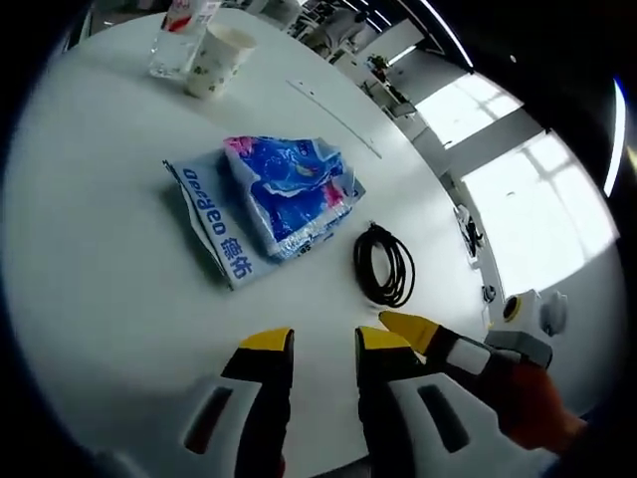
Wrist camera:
Q1. Compute the depth of the point at (x=165, y=229) in camera coordinates.
A1. 11.7 cm

Q2. Is the point at (x=192, y=329) out past 20 cm from the camera? Yes or no?
A2. no

Q3. Give me the range from the camera to the point at (x=394, y=148).
A3. 64.4 cm

